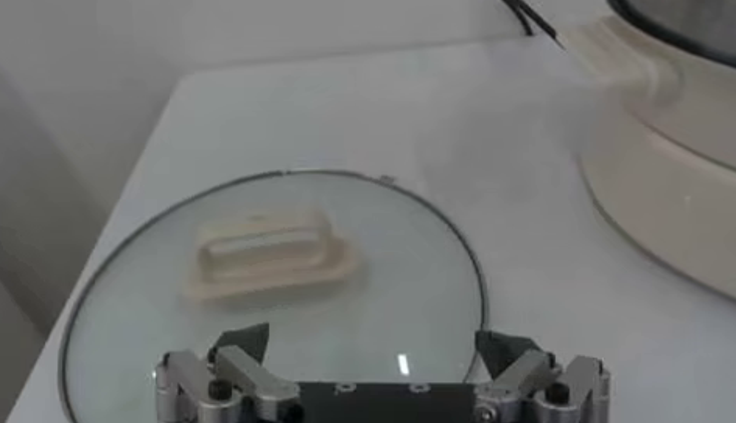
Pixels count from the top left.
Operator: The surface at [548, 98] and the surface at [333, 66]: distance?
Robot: 262 mm
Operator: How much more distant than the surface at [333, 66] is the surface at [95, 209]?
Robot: 126 mm
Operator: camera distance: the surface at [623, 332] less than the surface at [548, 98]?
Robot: yep
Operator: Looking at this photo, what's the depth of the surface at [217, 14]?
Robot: 618 mm
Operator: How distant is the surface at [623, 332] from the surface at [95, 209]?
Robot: 739 mm
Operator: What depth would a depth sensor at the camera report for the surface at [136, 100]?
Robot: 673 mm
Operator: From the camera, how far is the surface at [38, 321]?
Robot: 916 mm
